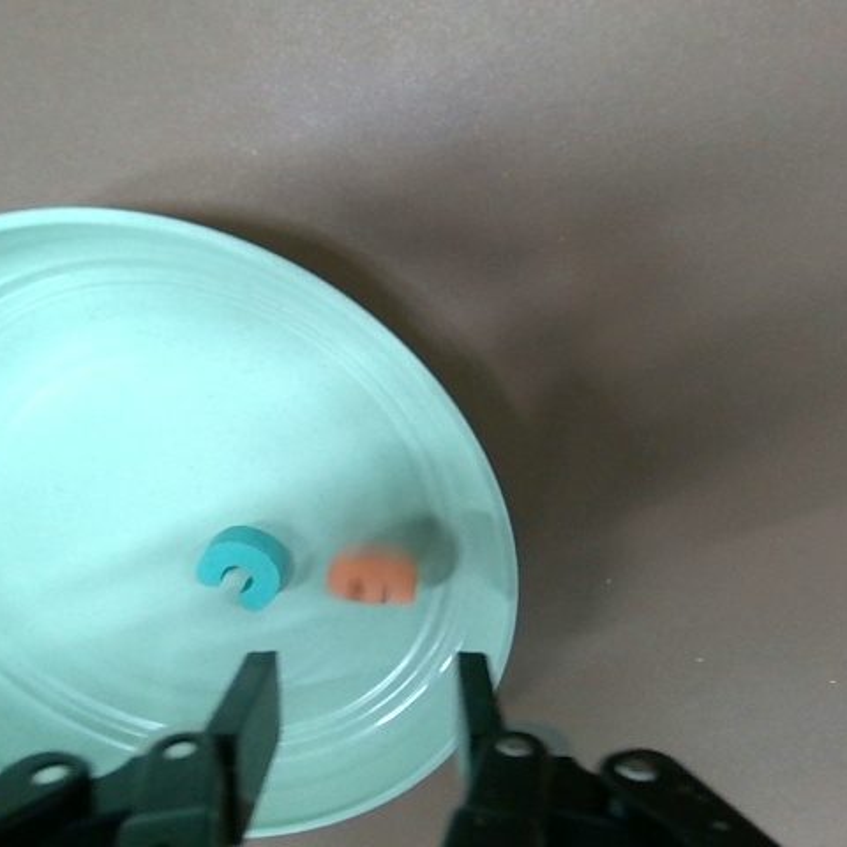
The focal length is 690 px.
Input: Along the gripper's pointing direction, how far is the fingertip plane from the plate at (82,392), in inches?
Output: 0.9 inches
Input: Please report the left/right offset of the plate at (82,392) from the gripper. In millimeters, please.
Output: Left 76 millimeters
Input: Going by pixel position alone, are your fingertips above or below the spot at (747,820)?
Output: Above
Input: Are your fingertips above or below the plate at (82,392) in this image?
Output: Below
